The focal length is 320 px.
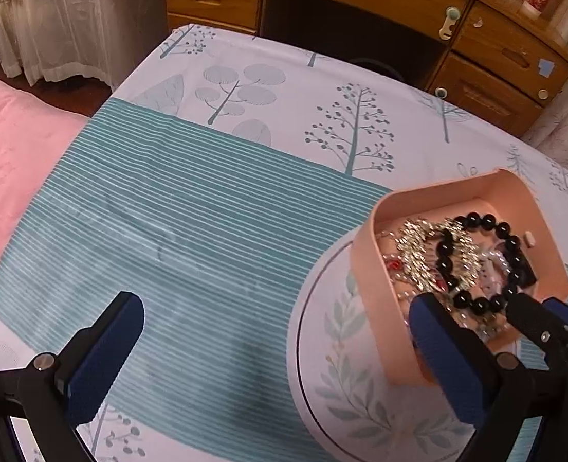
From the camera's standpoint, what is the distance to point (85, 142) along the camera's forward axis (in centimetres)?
23.6

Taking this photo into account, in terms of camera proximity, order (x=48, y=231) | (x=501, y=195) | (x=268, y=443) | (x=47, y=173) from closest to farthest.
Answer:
1. (x=268, y=443)
2. (x=48, y=231)
3. (x=501, y=195)
4. (x=47, y=173)

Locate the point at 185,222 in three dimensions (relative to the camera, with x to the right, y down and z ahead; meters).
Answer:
(-0.071, -0.005, 0.220)

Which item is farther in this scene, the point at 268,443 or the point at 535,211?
the point at 535,211

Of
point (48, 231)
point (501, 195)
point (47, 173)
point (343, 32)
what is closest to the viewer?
point (48, 231)

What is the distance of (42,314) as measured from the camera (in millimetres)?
174

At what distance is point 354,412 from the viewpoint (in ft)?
0.588

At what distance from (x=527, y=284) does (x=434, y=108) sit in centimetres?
21.8

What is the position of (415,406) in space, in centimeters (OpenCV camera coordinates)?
(9.1, 12.5, 18.3)

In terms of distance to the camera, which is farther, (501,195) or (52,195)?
(501,195)

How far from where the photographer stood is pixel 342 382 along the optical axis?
7.37 inches

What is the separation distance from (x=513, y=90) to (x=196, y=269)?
0.863 meters

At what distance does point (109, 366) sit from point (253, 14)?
2.932 ft

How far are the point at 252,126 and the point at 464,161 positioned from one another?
8.57 inches

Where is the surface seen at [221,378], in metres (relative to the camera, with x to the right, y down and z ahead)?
(-0.038, 0.093, 0.180)

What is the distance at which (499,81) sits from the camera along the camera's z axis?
0.606 meters

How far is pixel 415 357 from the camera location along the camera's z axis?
6.03 inches

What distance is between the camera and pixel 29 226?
196 mm

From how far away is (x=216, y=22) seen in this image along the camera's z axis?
765mm

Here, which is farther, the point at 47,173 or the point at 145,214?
the point at 47,173

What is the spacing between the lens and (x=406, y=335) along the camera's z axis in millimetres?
159

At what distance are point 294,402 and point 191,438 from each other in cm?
6.9

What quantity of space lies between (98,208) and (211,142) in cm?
10.8
